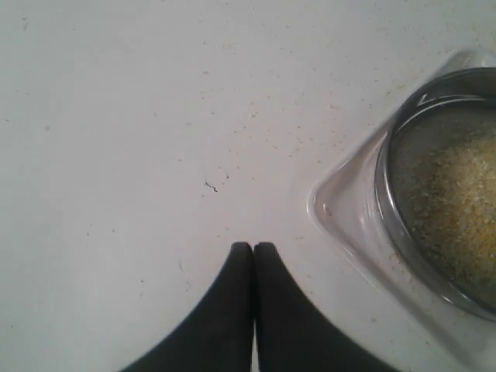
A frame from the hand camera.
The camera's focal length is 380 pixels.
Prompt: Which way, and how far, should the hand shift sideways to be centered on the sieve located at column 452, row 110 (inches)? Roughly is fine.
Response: right 7

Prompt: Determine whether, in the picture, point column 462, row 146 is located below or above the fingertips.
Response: above

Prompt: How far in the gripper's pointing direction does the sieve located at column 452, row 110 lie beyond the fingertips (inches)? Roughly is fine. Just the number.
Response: 10

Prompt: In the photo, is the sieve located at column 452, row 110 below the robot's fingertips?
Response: no

